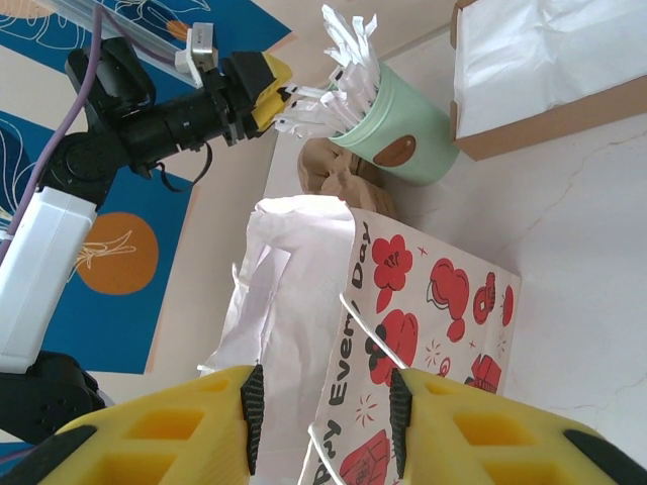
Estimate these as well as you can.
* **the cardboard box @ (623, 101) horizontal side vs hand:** right
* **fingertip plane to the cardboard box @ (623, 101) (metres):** 0.308
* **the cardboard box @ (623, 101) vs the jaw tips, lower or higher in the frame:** higher
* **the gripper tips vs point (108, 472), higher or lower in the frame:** higher
